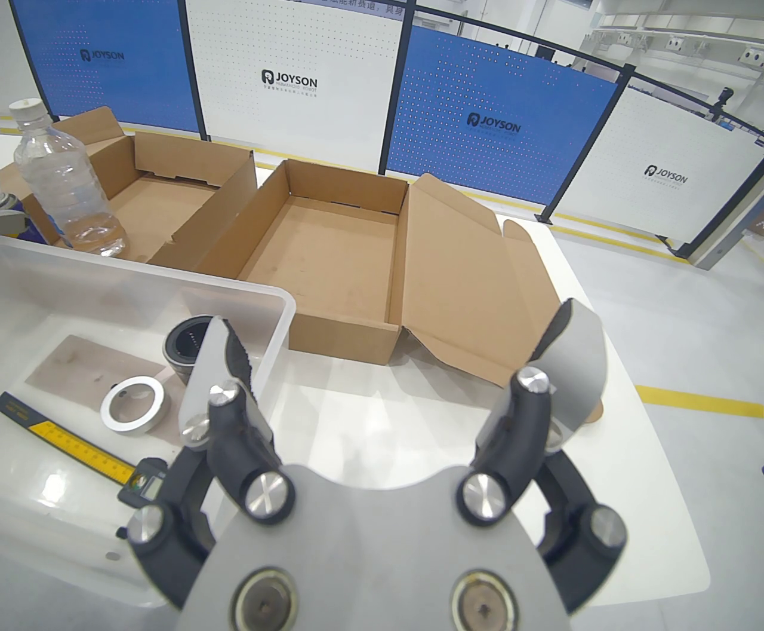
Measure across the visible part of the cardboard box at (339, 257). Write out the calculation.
Physical size ~ 52.8 cm
Endpoints: (180, 230), (557, 296)
Apparent size = sqrt((557 - 180)**2 + (296 - 230)**2) = 383 px
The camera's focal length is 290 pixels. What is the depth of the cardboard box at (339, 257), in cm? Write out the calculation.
Distance = focal length * physical size / apparent size = 290 * 52.8 / 383 = 40.0 cm
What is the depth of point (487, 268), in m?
0.423
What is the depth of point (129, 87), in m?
2.045
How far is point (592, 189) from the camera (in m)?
2.225
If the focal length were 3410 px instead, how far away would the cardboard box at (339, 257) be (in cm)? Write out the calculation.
Distance = focal length * physical size / apparent size = 3410 * 52.8 / 383 = 470.1 cm
